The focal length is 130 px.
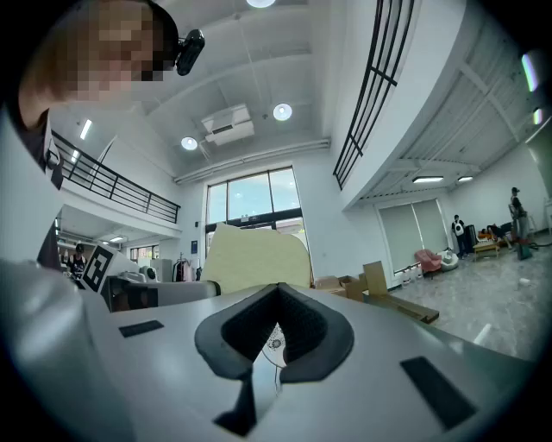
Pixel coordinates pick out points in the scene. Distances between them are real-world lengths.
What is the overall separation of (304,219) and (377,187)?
2.214m

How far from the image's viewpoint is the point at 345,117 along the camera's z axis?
256.7cm

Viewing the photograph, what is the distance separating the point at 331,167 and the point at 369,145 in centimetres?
242.2

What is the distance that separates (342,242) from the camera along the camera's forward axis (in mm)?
3437

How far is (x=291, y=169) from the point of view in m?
4.620

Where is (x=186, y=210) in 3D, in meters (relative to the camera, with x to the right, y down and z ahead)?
(-3.575, -0.420, 4.575)

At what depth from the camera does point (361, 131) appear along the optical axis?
2021 millimetres

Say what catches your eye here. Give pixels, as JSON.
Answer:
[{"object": "bread", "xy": [254, 256]}]

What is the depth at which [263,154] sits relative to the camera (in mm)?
4232

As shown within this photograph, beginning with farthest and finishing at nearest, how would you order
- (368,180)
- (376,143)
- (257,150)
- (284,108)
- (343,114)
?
1. (257,150)
2. (284,108)
3. (343,114)
4. (368,180)
5. (376,143)

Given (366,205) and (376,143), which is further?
(366,205)

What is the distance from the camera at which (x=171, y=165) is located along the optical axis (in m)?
4.223

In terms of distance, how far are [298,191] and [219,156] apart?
11.314ft

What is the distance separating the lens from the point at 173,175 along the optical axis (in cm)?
443.8

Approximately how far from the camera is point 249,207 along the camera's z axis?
14.663 feet

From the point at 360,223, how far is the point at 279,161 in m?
3.365

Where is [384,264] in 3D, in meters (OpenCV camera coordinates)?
(3.111, 1.270, 3.053)

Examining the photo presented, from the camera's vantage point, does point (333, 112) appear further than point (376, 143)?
Yes
